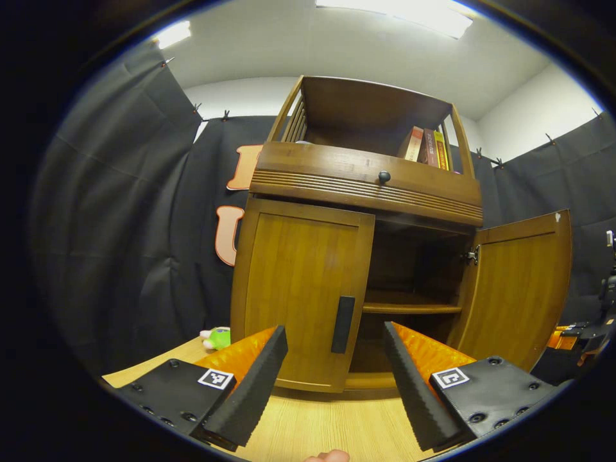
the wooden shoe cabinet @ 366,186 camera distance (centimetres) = 42.0
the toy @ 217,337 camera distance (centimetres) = 60.7
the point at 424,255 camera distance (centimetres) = 67.9
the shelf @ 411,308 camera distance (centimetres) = 40.0
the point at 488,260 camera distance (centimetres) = 32.3
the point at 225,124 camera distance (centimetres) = 117.6
